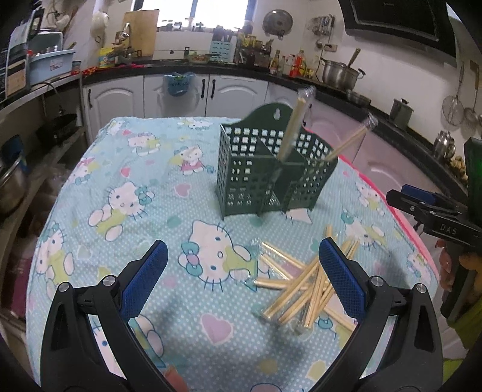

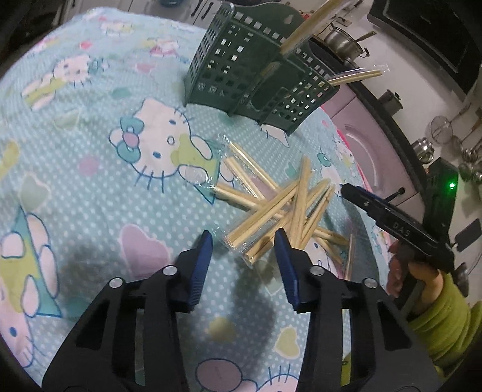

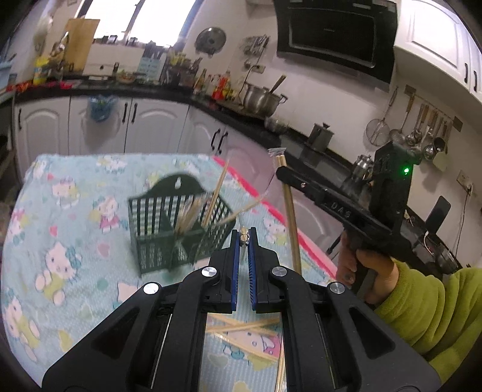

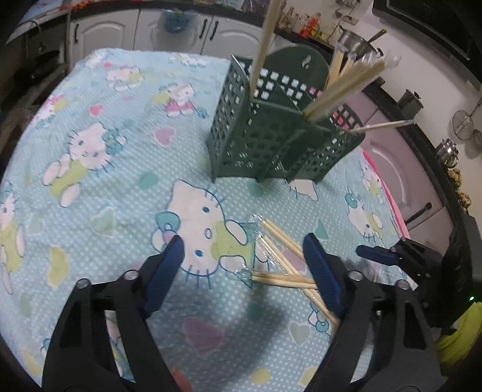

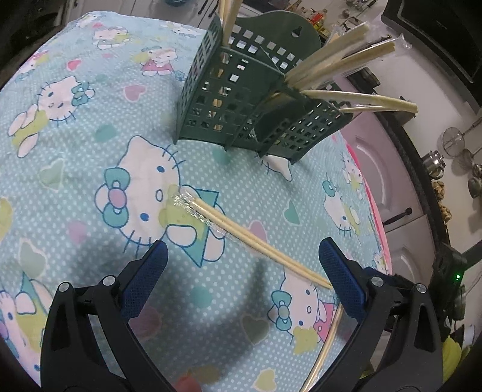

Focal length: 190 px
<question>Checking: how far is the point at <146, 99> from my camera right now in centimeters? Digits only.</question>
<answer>17.6</answer>
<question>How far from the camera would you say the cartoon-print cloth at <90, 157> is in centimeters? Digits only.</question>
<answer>11.9</answer>
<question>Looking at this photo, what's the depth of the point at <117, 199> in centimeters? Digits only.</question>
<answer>12.0</answer>
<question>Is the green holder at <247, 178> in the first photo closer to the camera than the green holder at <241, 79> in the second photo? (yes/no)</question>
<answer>no</answer>
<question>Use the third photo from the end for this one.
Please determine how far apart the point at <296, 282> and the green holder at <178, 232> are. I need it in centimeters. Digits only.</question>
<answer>22.5</answer>
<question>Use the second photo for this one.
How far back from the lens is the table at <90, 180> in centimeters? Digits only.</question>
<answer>9.4</answer>
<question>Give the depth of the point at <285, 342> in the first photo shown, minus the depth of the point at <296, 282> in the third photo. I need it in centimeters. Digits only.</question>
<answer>8.0</answer>
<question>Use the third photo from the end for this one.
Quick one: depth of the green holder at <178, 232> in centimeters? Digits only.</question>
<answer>26.0</answer>
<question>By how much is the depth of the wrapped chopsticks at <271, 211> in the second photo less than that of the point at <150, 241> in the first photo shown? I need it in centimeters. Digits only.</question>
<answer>6.8</answer>
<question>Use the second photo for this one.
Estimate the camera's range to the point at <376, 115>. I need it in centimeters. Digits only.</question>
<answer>44.8</answer>
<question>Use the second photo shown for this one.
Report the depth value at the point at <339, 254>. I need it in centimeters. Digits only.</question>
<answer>20.0</answer>
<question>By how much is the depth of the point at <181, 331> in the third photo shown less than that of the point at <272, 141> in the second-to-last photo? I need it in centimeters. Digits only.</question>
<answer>13.8</answer>
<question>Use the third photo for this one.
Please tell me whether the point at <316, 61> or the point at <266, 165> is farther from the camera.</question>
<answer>point at <316, 61></answer>
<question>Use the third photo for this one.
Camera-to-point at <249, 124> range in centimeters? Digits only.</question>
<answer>87.3</answer>
